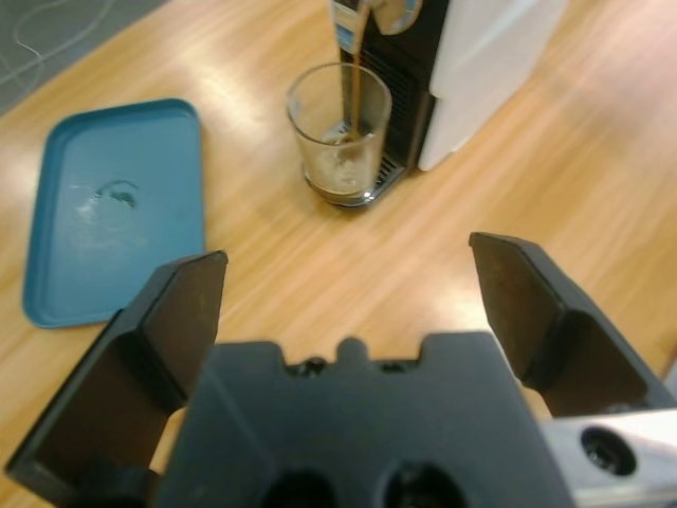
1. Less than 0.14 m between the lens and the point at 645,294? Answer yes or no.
no
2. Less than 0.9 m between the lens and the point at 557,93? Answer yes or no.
yes
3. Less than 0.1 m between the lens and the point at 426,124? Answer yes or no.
no
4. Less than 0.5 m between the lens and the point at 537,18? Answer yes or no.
yes
